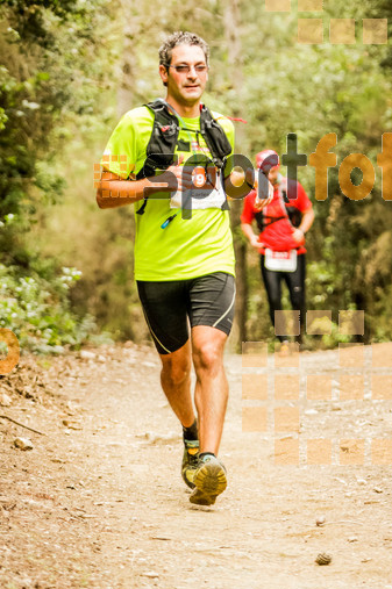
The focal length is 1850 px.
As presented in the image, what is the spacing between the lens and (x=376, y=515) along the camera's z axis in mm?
10193

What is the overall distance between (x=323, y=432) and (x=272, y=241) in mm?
7697

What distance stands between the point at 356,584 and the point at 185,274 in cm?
290

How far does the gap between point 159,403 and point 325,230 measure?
22853mm

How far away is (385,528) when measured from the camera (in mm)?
9654

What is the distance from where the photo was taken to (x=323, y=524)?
9.90 meters

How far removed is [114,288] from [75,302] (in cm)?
108

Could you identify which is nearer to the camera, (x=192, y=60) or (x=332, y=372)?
(x=192, y=60)

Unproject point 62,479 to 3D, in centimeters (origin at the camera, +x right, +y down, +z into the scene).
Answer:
(-82, 114, 1135)

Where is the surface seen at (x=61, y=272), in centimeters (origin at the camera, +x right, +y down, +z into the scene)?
(-261, -43, 3570)

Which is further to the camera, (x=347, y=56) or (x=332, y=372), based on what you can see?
(x=347, y=56)

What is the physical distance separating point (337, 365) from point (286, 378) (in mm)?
1626

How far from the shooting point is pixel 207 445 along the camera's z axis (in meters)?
9.96

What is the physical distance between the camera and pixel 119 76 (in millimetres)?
36937

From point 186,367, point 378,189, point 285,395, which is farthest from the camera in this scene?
point 378,189

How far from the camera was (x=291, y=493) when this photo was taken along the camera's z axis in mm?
11403

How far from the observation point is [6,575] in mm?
7539

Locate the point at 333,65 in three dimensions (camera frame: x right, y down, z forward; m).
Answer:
(3.07, -5.13, 41.48)

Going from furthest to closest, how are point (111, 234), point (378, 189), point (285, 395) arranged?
point (111, 234), point (378, 189), point (285, 395)

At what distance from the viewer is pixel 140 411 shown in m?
17.5

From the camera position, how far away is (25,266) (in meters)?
27.9

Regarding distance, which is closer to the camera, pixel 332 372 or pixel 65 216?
pixel 332 372

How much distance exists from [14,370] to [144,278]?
22.8 feet
